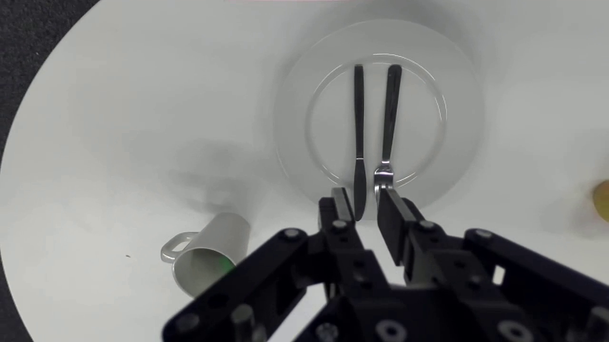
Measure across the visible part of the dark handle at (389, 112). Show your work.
Physical size ≈ 12.0 cm
Opposite edges: (384, 161), (395, 65)
Apparent size = sqrt((395 - 384)^2 + (161 - 65)^2) = 97 px
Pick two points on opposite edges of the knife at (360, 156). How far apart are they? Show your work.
Physical size ≈ 20.7 cm
Opposite edges: (360, 64), (360, 219)
Apparent size = 219 - 64 = 155 px
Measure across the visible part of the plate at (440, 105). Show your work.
Physical size ≈ 25.2 cm
Opposite edges: (276, 142), (481, 93)
Apparent size = sqrt((481 - 276)^2 + (142 - 93)^2) = 211 px
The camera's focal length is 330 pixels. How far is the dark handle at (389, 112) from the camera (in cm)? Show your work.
Depth = focal length * physical size / apparent size = 330 * 12.0 / 97 = 40.8 cm
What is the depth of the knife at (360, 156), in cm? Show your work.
Depth = focal length * physical size / apparent size = 330 * 20.7 / 155 = 44.1 cm
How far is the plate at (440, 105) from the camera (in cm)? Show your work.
Depth = focal length * physical size / apparent size = 330 * 25.2 / 211 = 39.4 cm
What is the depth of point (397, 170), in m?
0.44
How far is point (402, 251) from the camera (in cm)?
13.3
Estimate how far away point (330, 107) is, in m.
0.41
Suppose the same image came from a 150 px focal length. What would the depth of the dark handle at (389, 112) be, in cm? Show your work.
Depth = focal length * physical size / apparent size = 150 * 12.0 / 97 = 18.6 cm
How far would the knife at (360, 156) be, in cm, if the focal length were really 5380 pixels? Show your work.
Depth = focal length * physical size / apparent size = 5380 * 20.7 / 155 = 718.5 cm
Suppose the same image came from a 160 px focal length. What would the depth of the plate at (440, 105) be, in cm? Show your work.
Depth = focal length * physical size / apparent size = 160 * 25.2 / 211 = 19.1 cm
